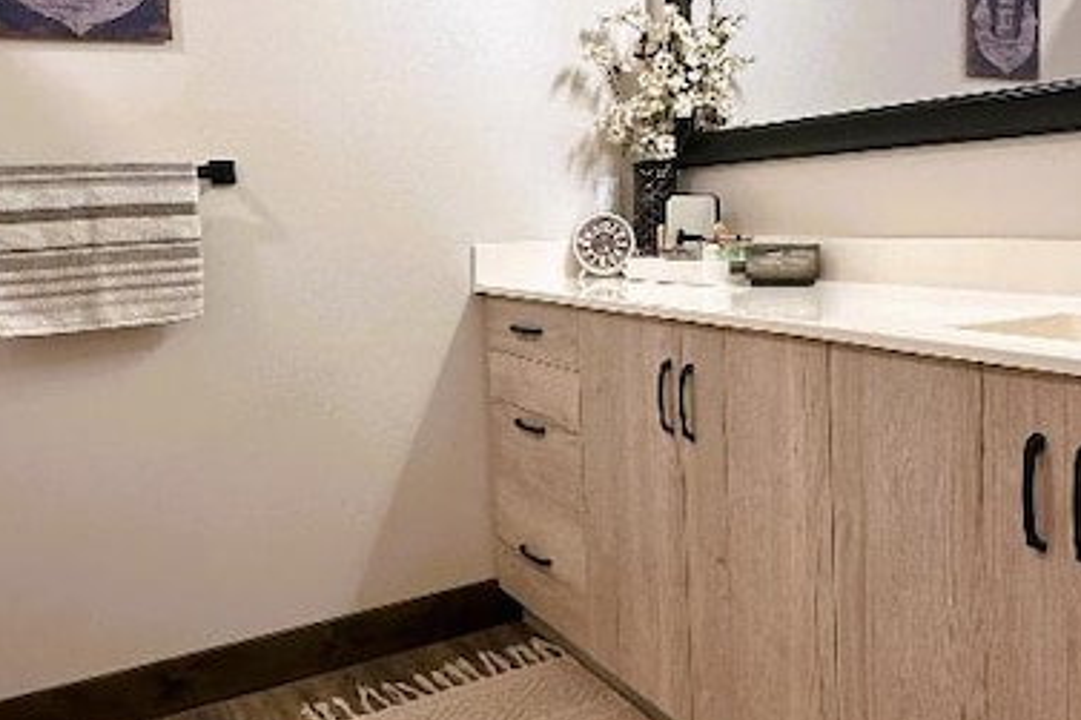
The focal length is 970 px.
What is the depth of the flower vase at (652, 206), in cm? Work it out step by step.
Edge pixels: (651, 157), (650, 255)
Physical span ≈ 26.7 cm
Apparent span = √((651 - 650)² + (255 - 157)²) = 98 px
Depth = focal length × physical span / apparent span = 970 × 26.7 / 98 = 264.3 cm
